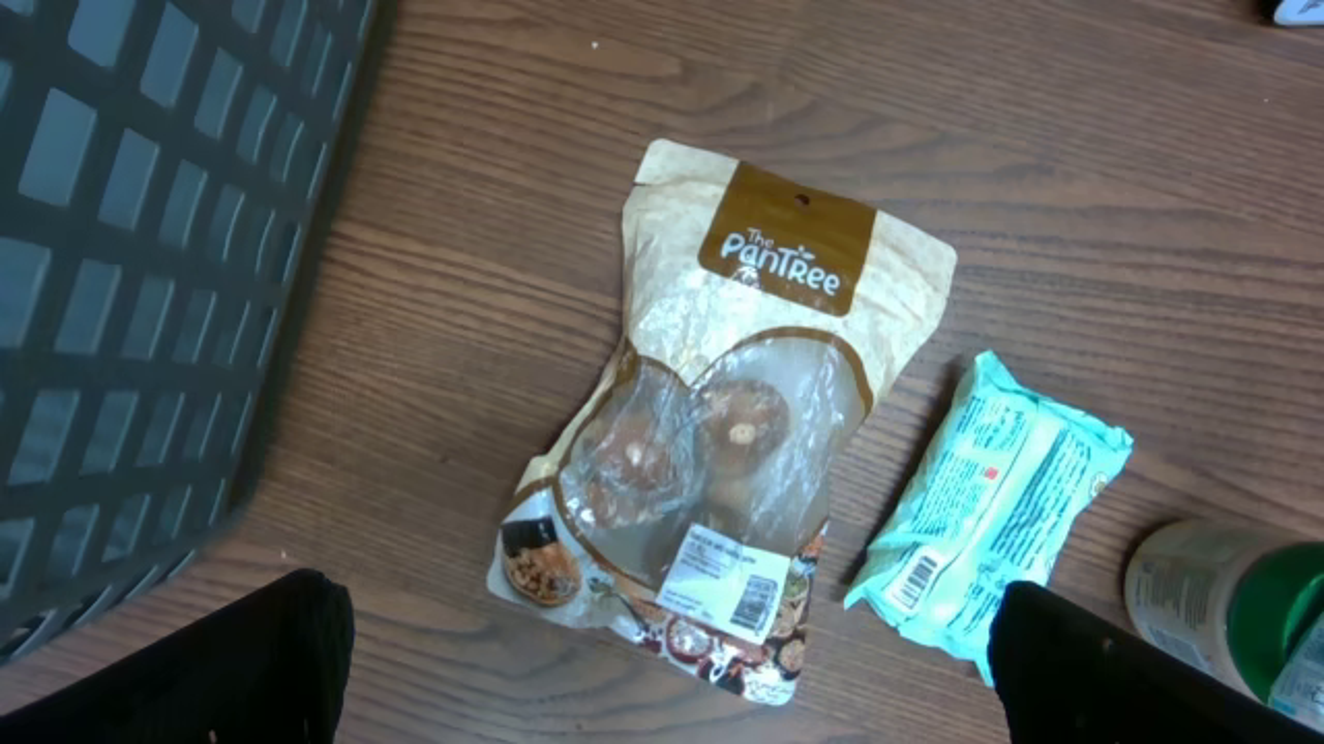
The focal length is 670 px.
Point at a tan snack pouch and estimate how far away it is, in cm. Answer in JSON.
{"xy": [658, 540], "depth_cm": 28.3}
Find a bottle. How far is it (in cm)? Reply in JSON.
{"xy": [1225, 581], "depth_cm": 25.6}
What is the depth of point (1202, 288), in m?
0.32
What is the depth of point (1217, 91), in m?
0.32
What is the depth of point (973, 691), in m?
0.31
